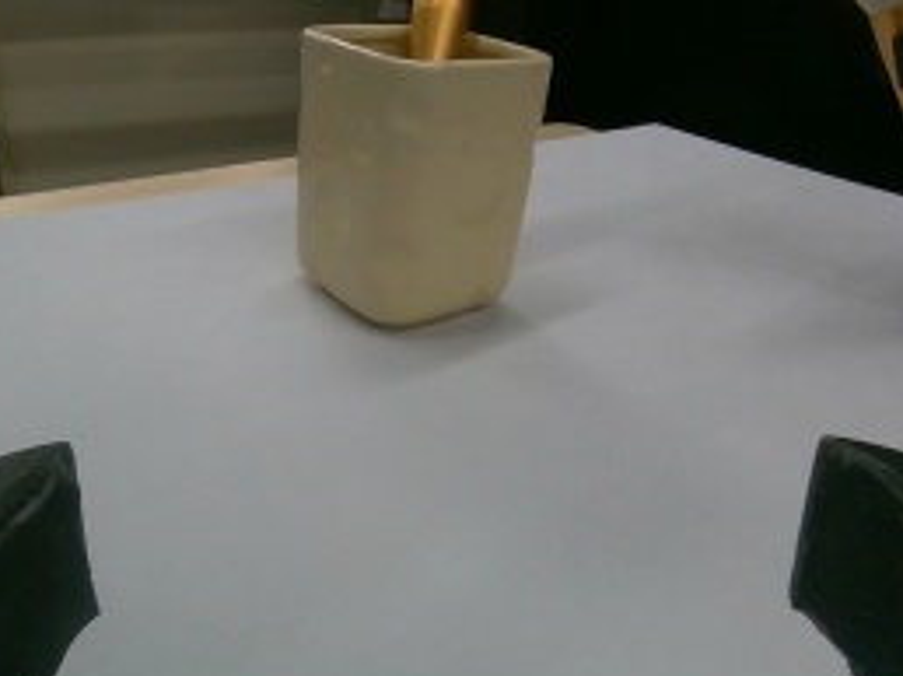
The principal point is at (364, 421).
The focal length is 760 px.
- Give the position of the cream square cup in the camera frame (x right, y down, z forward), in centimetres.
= (1.9, -10.5, 27.6)
